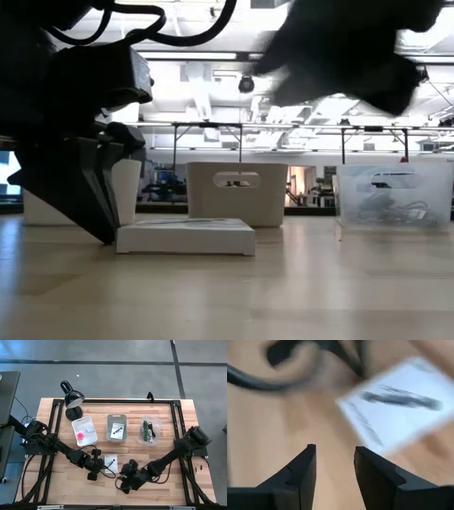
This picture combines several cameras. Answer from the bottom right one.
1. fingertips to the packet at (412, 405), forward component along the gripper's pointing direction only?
About 3.9 inches.
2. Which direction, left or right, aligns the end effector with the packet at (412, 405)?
Right.
